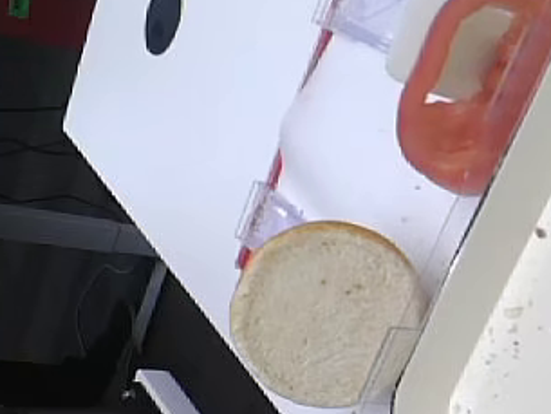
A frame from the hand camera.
Query: In this picture, how far from the camera is pixel (434, 91)? Roughly is fine.
Result: About 0.36 metres
Query: Which lies at the greater depth: pixel (201, 254) or pixel (46, 366)?
Result: Pixel (46, 366)
Query: Tell me if pixel (141, 65) is farther away than pixel (488, 387). Return a boolean.
Result: True
